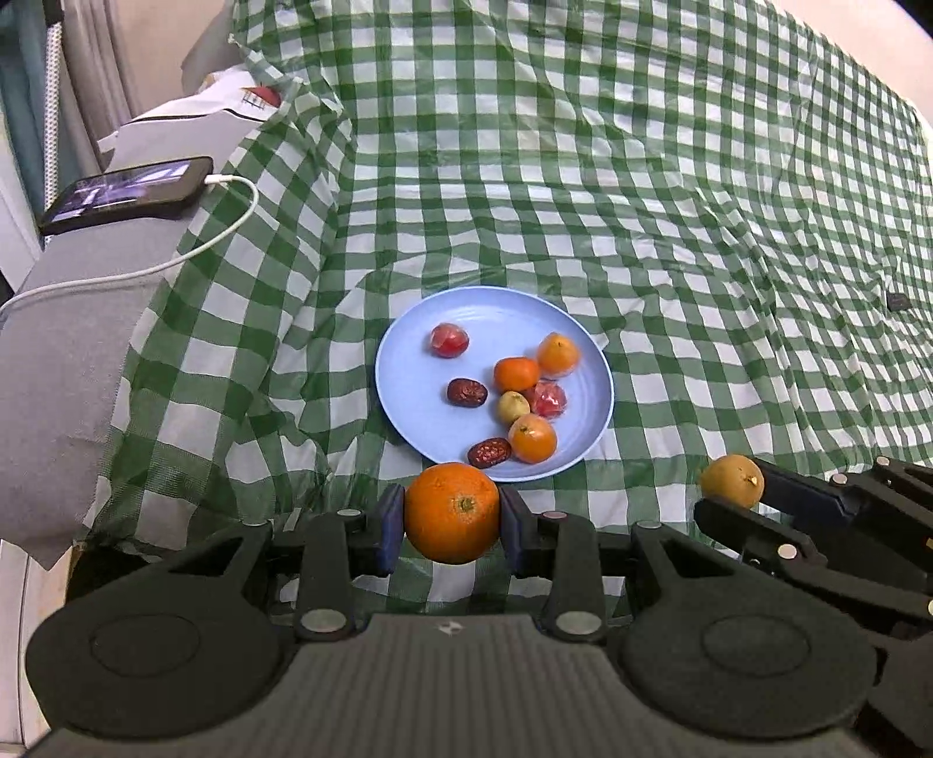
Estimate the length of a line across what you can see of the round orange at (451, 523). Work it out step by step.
Actual span: about 3.3 cm
Edges: (451, 462), (451, 564)
Span in pixels = 564 - 462 = 102 px
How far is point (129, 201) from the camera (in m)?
0.243
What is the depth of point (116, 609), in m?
0.048
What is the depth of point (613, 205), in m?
0.561
